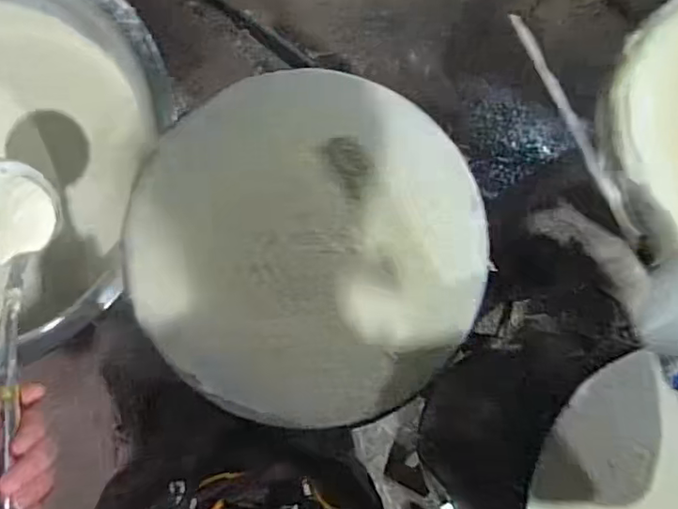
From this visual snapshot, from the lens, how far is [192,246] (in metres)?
0.587

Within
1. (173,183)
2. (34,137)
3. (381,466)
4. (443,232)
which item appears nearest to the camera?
(173,183)

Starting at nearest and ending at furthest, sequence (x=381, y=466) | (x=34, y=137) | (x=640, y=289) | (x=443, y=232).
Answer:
(x=640, y=289), (x=443, y=232), (x=34, y=137), (x=381, y=466)

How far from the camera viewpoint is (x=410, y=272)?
2.090ft

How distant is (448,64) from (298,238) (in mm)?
1129

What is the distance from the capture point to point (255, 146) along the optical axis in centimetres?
59.5

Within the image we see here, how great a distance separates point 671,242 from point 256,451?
499 mm

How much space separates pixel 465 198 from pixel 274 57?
104.8 centimetres

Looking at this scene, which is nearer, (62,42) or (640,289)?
(640,289)

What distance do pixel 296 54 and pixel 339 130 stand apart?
0.991 metres

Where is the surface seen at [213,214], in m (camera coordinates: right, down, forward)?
(-0.133, -0.042, 0.592)

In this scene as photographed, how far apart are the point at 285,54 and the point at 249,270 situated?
3.570ft

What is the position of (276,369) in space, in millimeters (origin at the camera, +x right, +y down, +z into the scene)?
(-69, 124, 612)

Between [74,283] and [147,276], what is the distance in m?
0.243

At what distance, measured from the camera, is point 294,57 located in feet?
5.017

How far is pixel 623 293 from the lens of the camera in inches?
20.59

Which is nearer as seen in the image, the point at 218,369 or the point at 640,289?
the point at 640,289

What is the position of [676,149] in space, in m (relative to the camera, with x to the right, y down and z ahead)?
(0.497, -0.155, 0.868)

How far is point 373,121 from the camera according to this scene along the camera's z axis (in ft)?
2.087

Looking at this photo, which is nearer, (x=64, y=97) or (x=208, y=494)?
(x=208, y=494)

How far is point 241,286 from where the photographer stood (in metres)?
0.605

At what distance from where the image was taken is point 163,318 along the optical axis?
1.909ft

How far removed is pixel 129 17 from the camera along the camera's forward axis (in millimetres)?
698
